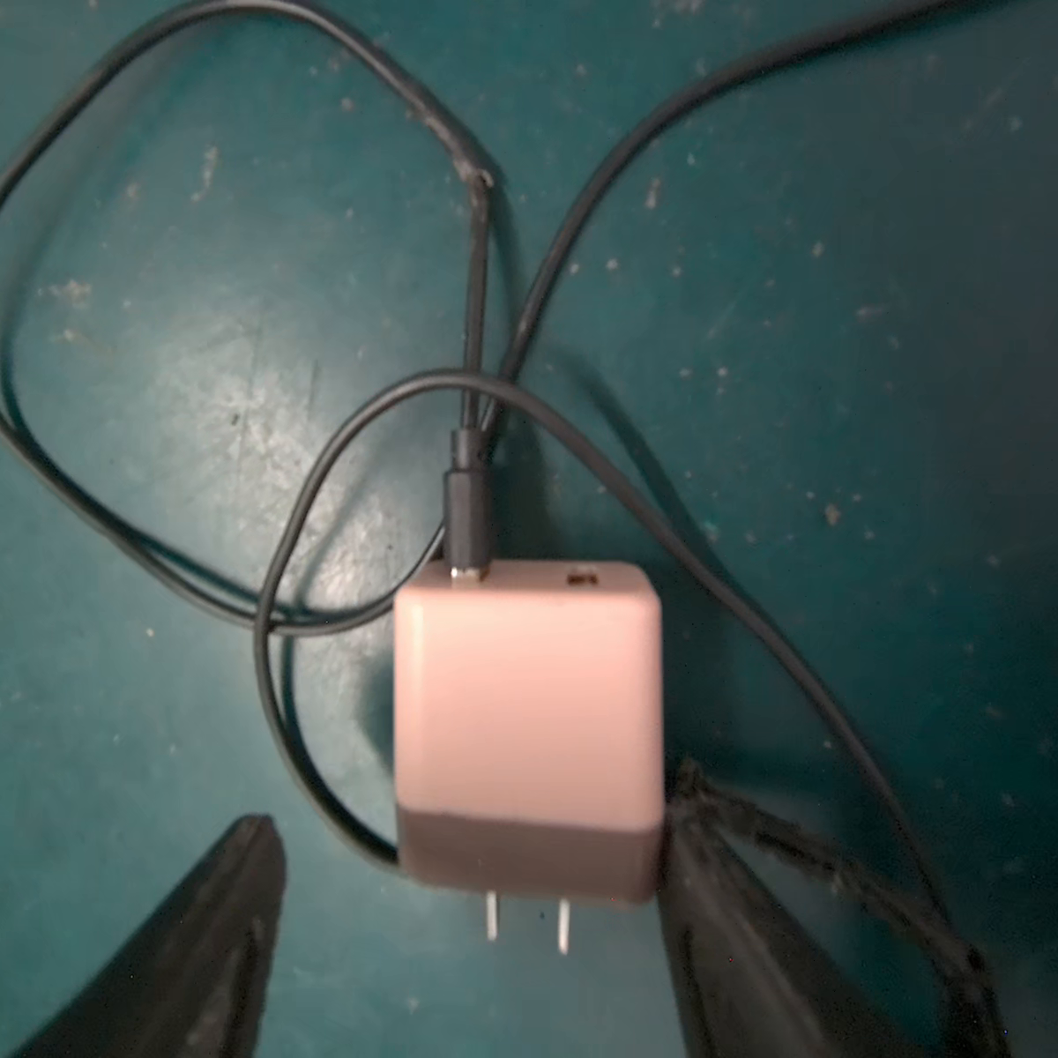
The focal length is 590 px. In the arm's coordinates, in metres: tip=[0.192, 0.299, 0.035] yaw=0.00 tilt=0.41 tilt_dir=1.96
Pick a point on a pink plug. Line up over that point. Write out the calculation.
Pink plug: pixel (523, 724)
Spot straight below the gripper: (457, 855)
Error right in the image ≈ 0.010 m
Error up in the image ≈ 0.025 m
Image right, in the arm's axes = (cos(yaw), sin(yaw)) = (cos(0.00), sin(0.00)) = (1.000, 0.000)
Image up, in the arm's axes = (-sin(yaw), cos(yaw)) = (0.000, 1.000)
Move = error right × image right + error up × image up = 0.010 × (1.000, 0.000) + 0.025 × (0.000, 1.000) = (0.010, 0.025) m
New position = tip + move = (0.192, 0.299) + (0.010, 0.025) = (0.202, 0.324) m
Distance to move = √(0.010² + 0.025²) = 0.027 m
Lined up already (within 0.02 m)? 0.027 ≥ 0.02, so no
